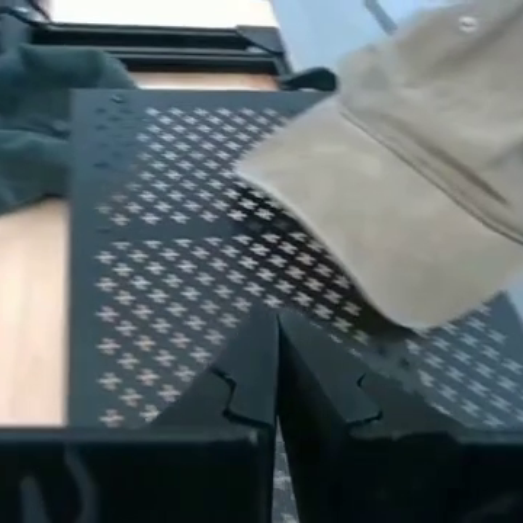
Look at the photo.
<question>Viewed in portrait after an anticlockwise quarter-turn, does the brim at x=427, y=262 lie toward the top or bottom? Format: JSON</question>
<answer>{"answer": "top"}</answer>
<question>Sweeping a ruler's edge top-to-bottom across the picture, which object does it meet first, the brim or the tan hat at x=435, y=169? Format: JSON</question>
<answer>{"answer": "the tan hat"}</answer>
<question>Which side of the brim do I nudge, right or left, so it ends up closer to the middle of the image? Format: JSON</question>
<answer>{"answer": "right"}</answer>
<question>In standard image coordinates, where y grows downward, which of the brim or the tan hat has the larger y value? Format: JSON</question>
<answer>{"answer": "the brim"}</answer>
